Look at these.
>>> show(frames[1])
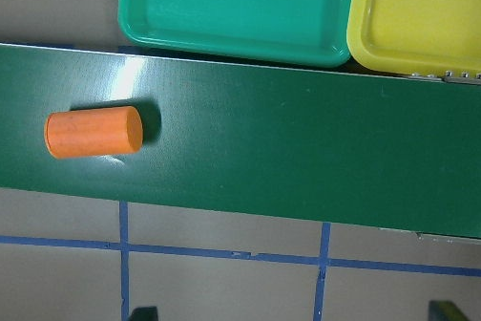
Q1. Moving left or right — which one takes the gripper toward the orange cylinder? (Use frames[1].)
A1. left

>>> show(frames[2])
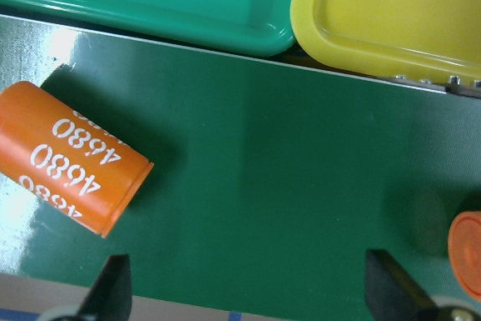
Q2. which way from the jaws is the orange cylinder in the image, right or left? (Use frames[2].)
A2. left

